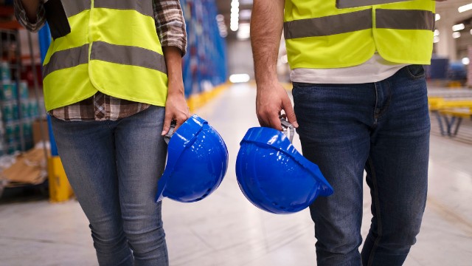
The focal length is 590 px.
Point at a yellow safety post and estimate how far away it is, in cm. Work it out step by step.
Pixel: (57, 181)
Edge pixels: (52, 156), (62, 201)
Apparent span = sqrt((62 - 52)**2 + (201 - 156)**2) = 46 px
Actual span ~ 34.0 cm
Distance = focal length * actual span / apparent span = 590 * 34.0 / 46 = 436.1 cm
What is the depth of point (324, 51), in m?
1.924
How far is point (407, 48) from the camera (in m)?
1.920
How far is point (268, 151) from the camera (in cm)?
181.0
